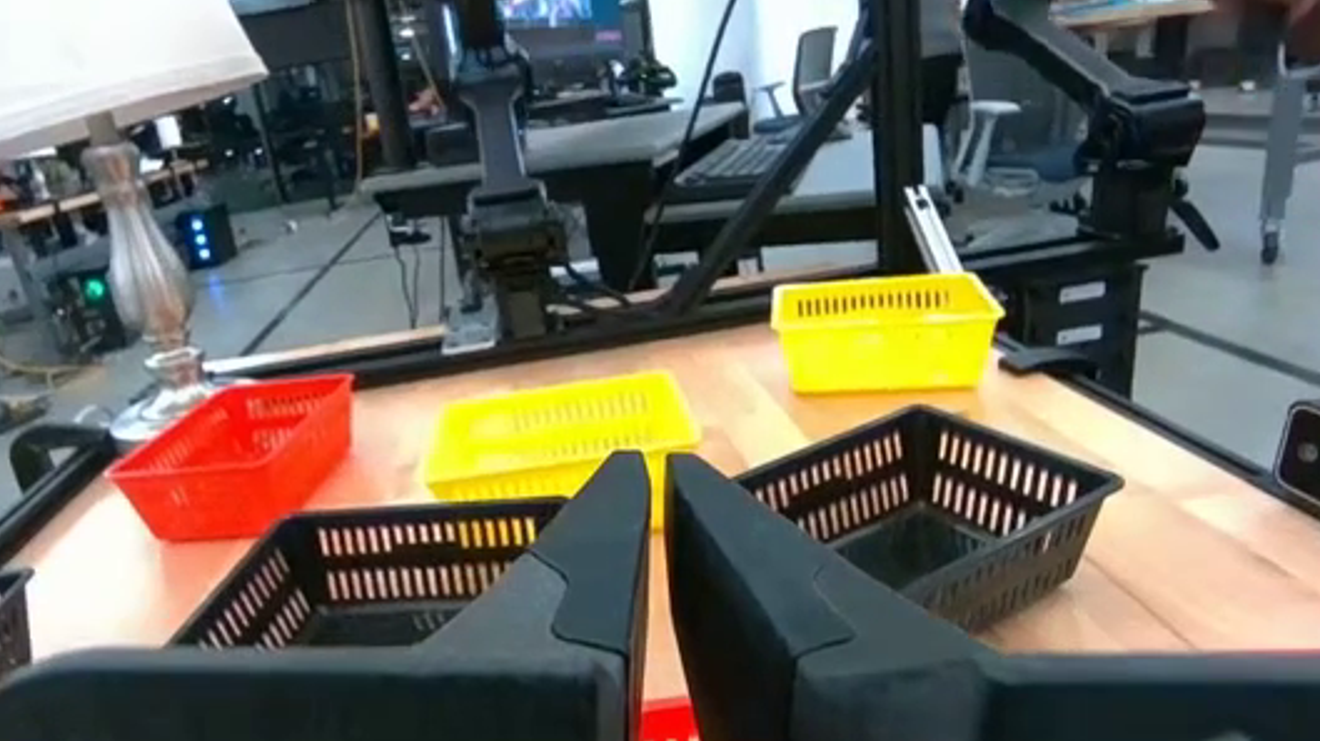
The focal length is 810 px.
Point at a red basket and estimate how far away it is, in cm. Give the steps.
Pixel: (228, 472)
Edge pixels: (148, 527), (350, 385)
Size in pixels = √((350 - 148)² + (527 - 385)²) = 247 px
Physical size ≈ 16.0 cm
Distance from the camera = focal length · physical size / size in pixels = 810 · 16.0 / 247 = 52.5 cm
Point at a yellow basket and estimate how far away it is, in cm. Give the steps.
Pixel: (877, 333)
Edge pixels: (780, 337), (994, 329)
Size in pixels = √((994 - 780)² + (337 - 329)²) = 214 px
Physical size ≈ 14.1 cm
Distance from the camera = focal length · physical size / size in pixels = 810 · 14.1 / 214 = 53.4 cm
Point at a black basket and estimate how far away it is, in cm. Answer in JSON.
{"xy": [949, 507], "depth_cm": 41.3}
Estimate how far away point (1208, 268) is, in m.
3.43
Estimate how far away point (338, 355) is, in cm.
80.6
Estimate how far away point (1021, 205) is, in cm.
402.9
